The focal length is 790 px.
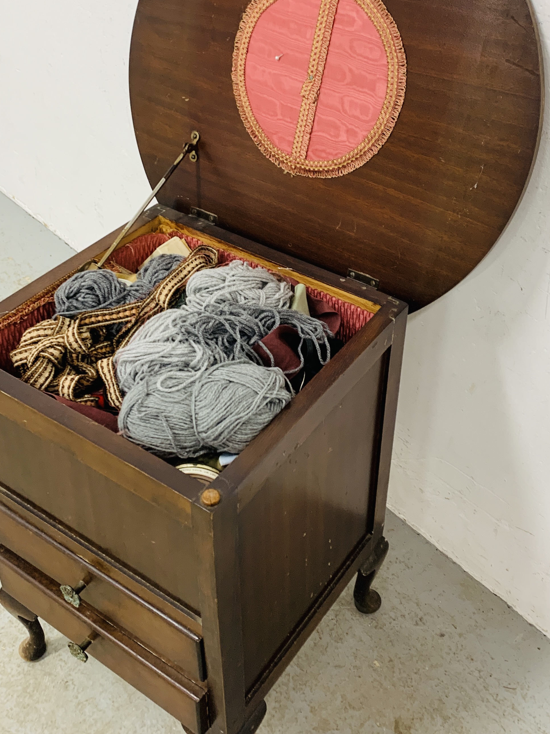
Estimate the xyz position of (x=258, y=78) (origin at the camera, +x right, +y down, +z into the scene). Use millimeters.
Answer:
(-27, -468, 1241)

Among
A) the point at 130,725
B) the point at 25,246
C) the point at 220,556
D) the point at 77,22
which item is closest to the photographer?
the point at 220,556

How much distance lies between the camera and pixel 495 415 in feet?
4.67

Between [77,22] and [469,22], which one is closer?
[469,22]

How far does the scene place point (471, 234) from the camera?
3.72 feet

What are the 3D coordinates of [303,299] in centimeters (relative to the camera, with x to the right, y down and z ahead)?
(4, -11, 122)

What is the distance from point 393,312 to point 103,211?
1260mm

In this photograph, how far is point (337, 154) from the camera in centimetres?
121

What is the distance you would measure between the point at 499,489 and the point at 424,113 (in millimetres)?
754

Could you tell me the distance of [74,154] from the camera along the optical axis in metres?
2.14

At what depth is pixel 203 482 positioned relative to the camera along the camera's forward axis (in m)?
0.95

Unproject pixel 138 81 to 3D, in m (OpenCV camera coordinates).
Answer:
(-0.25, -0.53, 1.42)

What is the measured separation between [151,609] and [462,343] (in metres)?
0.68

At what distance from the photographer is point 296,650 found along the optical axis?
4.41 ft

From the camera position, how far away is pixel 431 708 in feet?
4.92

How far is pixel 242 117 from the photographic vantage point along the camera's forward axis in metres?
1.29

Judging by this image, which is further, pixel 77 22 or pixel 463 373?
pixel 77 22

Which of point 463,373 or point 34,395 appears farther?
point 463,373

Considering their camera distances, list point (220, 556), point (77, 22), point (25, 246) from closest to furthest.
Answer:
point (220, 556)
point (77, 22)
point (25, 246)

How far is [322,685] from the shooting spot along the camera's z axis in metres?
1.53

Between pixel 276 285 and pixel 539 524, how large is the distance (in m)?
0.69

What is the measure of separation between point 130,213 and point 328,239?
0.93 metres

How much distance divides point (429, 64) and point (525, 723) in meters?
1.16
